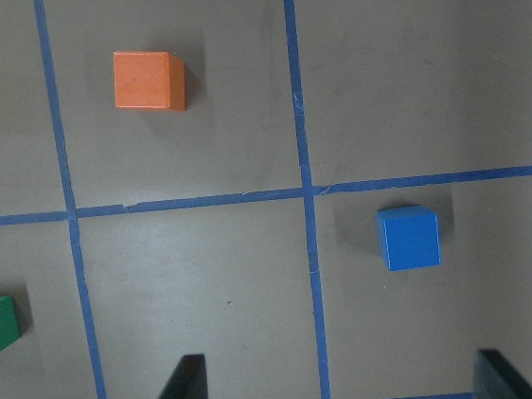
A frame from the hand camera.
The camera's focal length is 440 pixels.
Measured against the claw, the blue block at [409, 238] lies right.
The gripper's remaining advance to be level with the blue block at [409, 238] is 24 cm.
